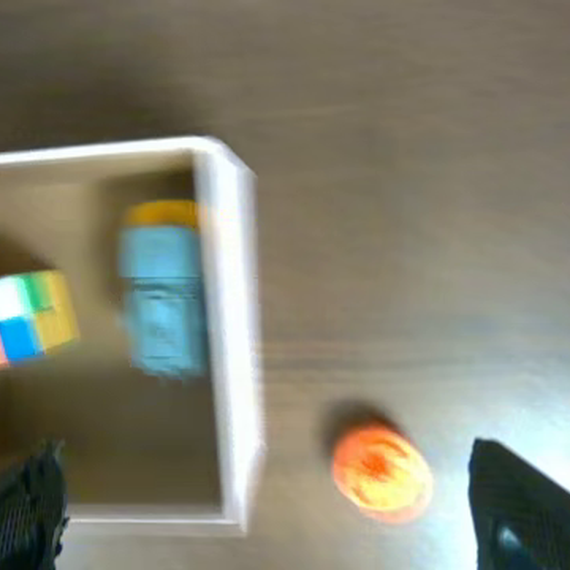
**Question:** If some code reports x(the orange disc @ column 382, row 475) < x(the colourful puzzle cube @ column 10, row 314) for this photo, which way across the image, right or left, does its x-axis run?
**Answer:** left

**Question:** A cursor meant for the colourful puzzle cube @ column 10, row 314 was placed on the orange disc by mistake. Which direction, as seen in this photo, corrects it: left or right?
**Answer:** left

